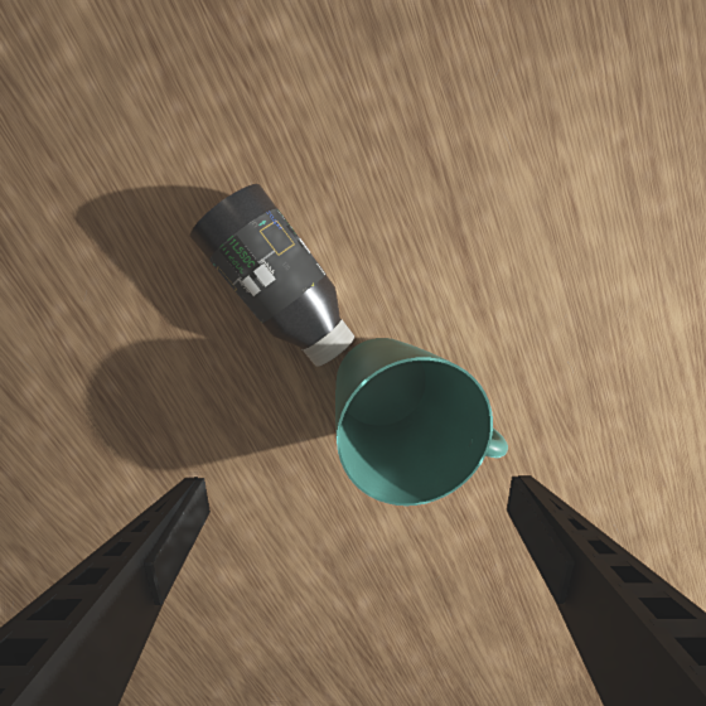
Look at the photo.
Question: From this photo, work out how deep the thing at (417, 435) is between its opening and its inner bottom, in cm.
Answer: 8

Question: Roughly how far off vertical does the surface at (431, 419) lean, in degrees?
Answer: 6

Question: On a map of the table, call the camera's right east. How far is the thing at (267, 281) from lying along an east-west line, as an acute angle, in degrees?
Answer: 54

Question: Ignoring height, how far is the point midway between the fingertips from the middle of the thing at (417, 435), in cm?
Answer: 4

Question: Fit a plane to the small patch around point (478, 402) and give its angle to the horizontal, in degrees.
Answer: 87

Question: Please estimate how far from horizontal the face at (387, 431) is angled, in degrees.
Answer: 83

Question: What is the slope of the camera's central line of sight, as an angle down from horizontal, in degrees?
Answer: 74

